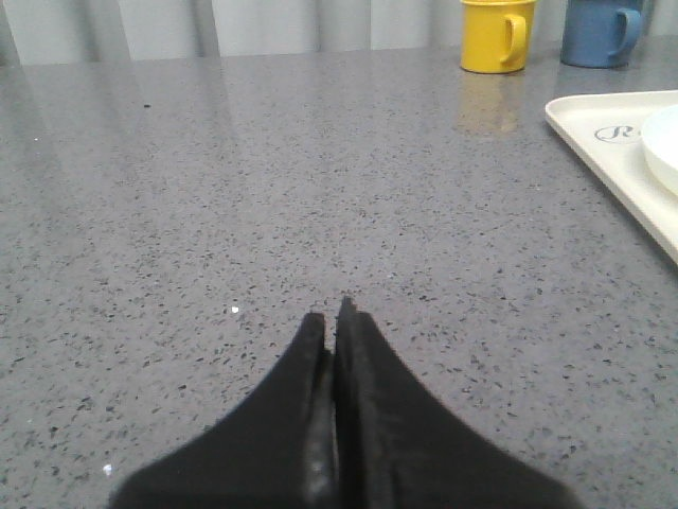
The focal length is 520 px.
<question>Work out how far the surface at (x=19, y=380) is from the surface at (x=453, y=391). A rough figure will do. Say it as you would aloud.</question>
<answer>Sixteen centimetres.</answer>
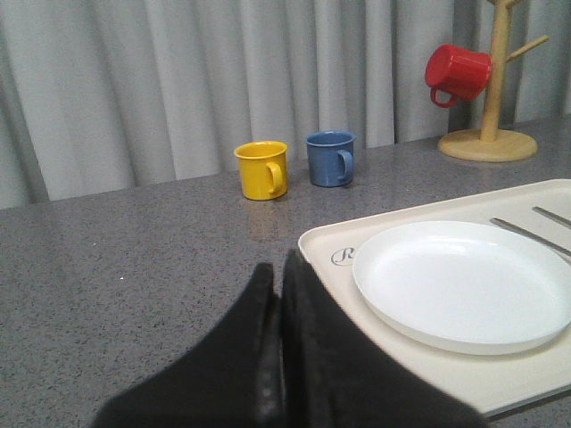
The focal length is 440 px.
<question>Work out how far the surface at (x=459, y=188) is from the surface at (x=95, y=75). A rough figure will do. Say it as you would aloud.</question>
<answer>Fifty-five centimetres.</answer>
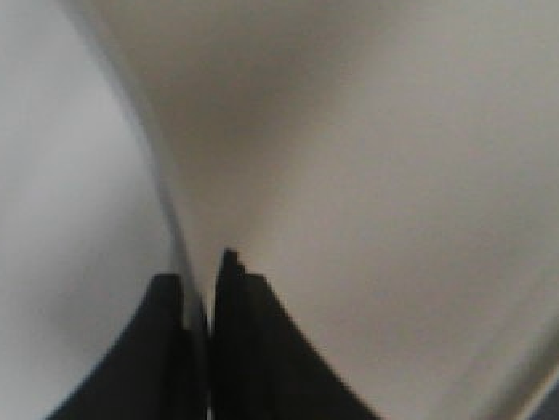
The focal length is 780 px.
<question>Work out how far the surface at (x=205, y=363) is from the surface at (x=2, y=82). A rough figure will do. Say it as you would aloud.</question>
<answer>Seven centimetres.</answer>
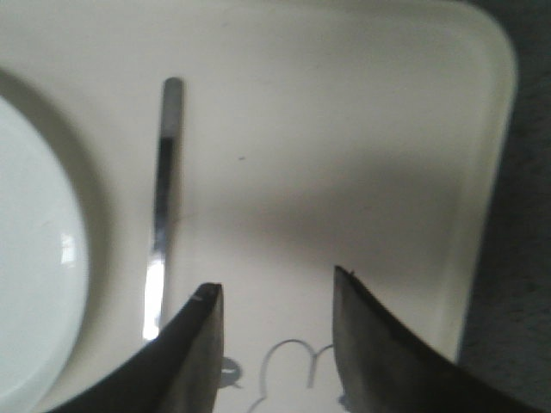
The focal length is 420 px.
<question>Work out how far the surface at (x=219, y=203) is from the surface at (x=477, y=328). A rough figure will do. Say it as you would aloud.</question>
<answer>Fourteen centimetres.</answer>
